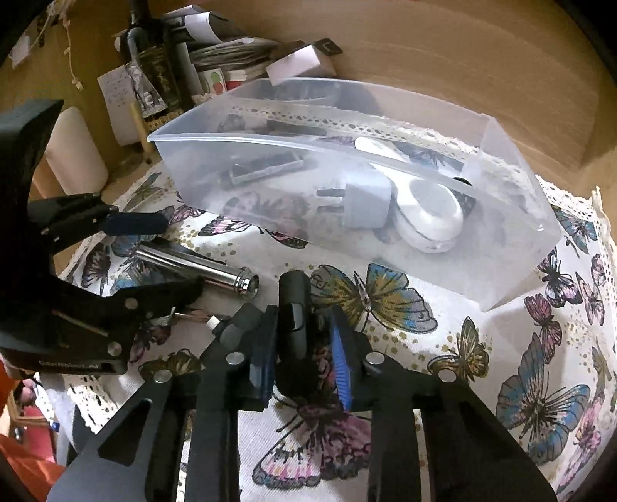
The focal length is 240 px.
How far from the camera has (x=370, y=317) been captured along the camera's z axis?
0.124m

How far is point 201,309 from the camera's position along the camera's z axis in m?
0.133

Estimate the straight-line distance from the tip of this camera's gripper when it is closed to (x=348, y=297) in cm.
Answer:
2.8

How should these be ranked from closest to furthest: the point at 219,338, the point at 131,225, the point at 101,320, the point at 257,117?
1. the point at 101,320
2. the point at 219,338
3. the point at 131,225
4. the point at 257,117

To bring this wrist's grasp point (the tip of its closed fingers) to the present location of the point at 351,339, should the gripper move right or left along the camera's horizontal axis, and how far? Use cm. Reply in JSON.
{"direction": "right", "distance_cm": 1.8}

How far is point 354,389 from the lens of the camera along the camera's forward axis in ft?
0.215

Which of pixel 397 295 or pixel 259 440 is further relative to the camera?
pixel 397 295

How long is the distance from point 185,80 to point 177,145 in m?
0.200

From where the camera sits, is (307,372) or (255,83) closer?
(307,372)

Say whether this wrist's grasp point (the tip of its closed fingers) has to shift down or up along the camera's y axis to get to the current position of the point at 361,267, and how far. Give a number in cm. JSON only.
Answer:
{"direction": "up", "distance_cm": 3.0}

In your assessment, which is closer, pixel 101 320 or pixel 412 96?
pixel 101 320

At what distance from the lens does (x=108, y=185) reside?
0.885ft

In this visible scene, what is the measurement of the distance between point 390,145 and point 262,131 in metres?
0.154

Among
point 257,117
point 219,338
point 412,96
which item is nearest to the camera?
point 219,338

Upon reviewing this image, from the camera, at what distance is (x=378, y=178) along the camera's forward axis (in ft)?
0.310

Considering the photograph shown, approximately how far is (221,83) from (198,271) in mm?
259

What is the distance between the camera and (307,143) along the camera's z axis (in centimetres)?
9.6

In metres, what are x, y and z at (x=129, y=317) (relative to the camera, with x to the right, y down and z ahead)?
(-0.085, 0.030, 0.092)

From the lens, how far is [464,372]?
0.097 m

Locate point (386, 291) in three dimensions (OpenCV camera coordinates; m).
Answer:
(0.048, 0.020, 0.131)

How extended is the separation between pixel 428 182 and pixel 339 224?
5.7cm

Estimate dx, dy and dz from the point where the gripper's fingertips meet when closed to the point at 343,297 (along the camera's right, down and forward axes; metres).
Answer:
(0.022, -0.013, 0.003)

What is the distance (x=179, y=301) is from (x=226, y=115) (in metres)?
0.184

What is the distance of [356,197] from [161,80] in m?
0.282

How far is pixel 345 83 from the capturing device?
18.7 centimetres

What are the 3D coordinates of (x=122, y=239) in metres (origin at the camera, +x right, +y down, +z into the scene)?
(-0.165, -0.016, 0.174)

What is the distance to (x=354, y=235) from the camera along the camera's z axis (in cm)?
13.1
